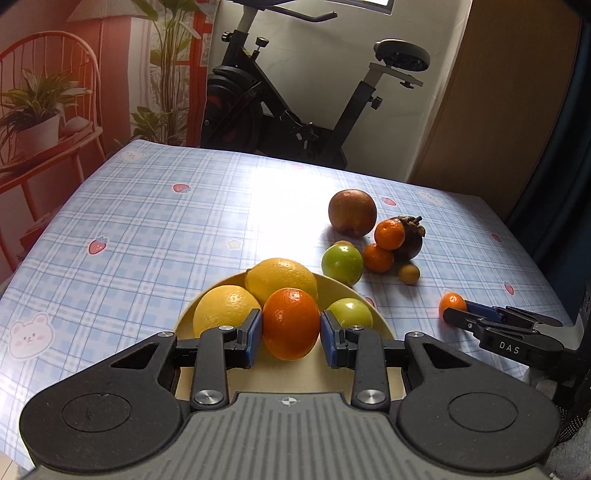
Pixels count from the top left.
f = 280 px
Checking: how far is the mandarin at (291, 323) from my camera right now? Say it as you would aloud.
Thirteen centimetres
For the spot at (398, 33) and the spot at (200, 274), how much farther from the camera is the first? Say it as you would aloud.
Fifty-seven centimetres
